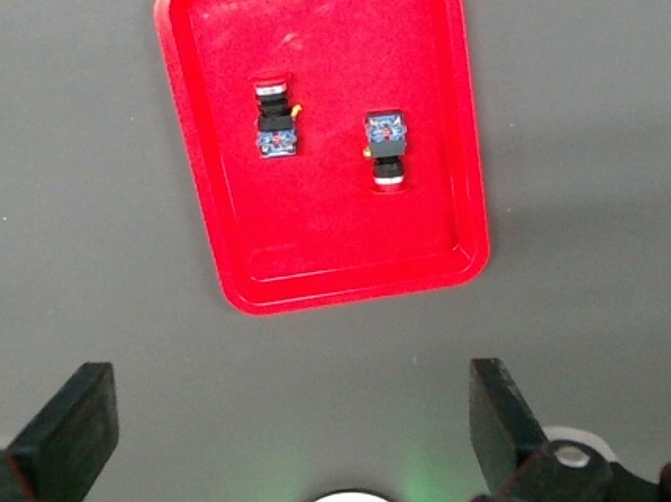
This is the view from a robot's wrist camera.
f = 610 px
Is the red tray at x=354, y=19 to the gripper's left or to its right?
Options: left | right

right

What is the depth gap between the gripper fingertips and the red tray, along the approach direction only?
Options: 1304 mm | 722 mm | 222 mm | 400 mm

400 mm

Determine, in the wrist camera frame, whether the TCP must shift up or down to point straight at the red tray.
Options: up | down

up

